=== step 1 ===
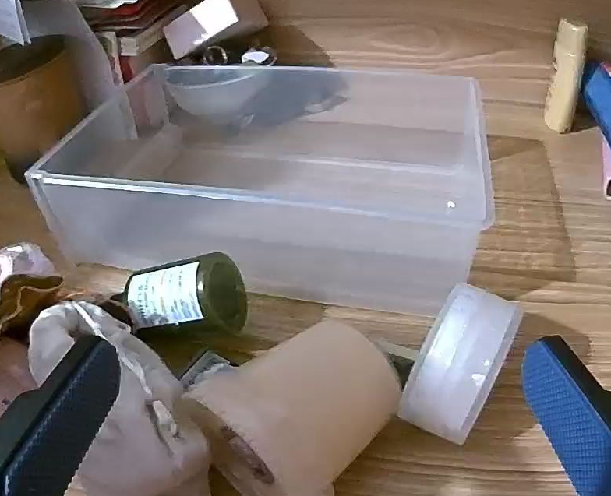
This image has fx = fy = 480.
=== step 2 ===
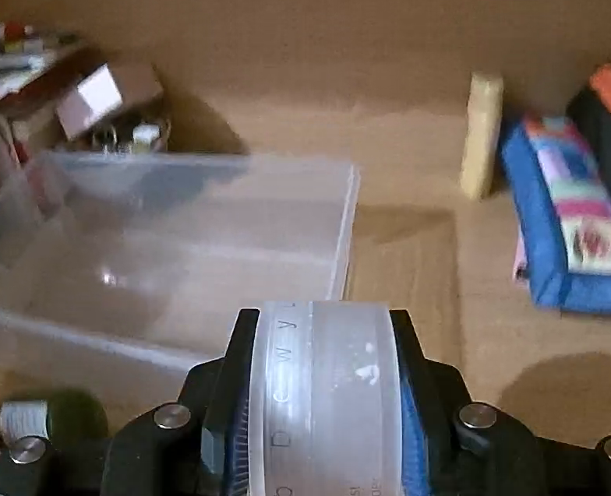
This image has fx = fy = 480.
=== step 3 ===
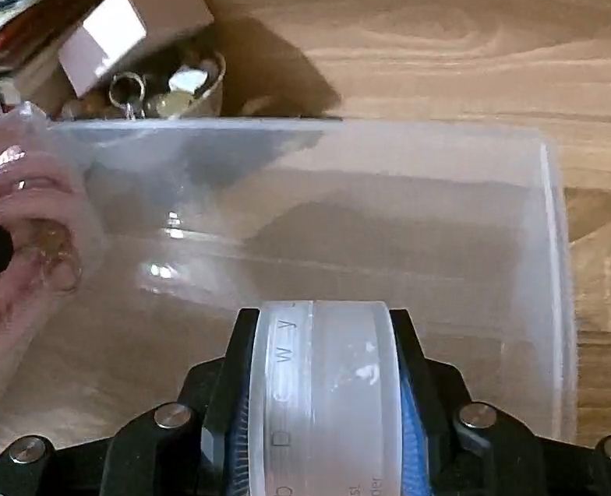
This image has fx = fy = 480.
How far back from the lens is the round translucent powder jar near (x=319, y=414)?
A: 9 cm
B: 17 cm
A
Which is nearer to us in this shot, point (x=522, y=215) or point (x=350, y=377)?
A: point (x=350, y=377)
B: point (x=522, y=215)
A
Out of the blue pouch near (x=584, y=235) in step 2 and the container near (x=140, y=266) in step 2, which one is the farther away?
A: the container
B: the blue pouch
A
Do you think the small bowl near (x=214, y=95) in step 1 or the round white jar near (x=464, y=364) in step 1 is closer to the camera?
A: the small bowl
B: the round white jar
B
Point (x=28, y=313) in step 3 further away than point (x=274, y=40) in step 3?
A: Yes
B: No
B
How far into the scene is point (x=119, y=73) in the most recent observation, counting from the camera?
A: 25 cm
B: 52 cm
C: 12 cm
A
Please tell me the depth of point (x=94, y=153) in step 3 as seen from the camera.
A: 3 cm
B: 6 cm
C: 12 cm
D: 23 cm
D
